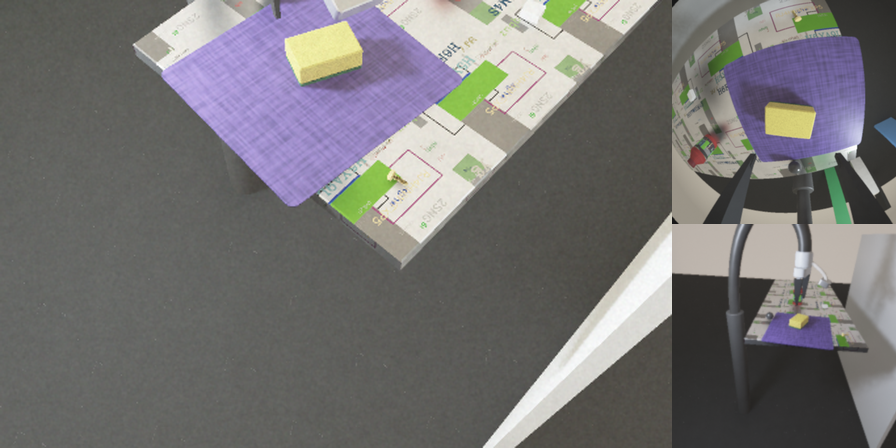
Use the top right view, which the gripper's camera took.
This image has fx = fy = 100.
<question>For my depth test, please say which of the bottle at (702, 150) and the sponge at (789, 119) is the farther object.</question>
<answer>bottle</answer>
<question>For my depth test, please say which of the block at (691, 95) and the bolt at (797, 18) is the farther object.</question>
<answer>block</answer>
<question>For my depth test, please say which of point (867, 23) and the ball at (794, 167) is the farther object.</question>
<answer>point (867, 23)</answer>
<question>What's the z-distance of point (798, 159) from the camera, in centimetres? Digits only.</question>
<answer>27.8</answer>
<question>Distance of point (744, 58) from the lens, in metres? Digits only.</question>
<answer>0.188</answer>
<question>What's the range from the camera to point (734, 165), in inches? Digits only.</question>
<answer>13.1</answer>
